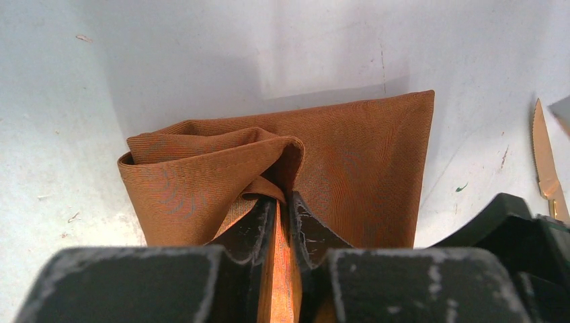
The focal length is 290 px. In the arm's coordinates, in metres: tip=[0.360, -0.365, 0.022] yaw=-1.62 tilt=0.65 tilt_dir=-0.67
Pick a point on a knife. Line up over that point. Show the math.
Knife: at (549, 183)
Spot straight below the gripper: (277, 190)
Offset right in the image ≈ 0.261 m
Offset up in the image ≈ -0.043 m (measured in the arm's xy plane; from this camera angle, the point appears above the landing spot)
Image right, in the arm's axes = (cos(yaw), sin(yaw)) = (cos(-1.62), sin(-1.62)) = (-0.049, -0.999)
Image up, in the arm's axes = (-sin(yaw), cos(yaw)) = (0.999, -0.049)
Move = offset right × image right + offset up × image up = 0.261 × (-0.049, -0.999) + (-0.043) × (0.999, -0.049) = (-0.056, -0.259) m
Target = tip + move = (0.360, -0.365) + (-0.056, -0.259) = (0.304, -0.624) m
Length of the move = √((-0.056)² + (-0.259)²) = 0.265 m
Lined up before moving (within 0.02 m)? 0.265 ≥ 0.02, so no
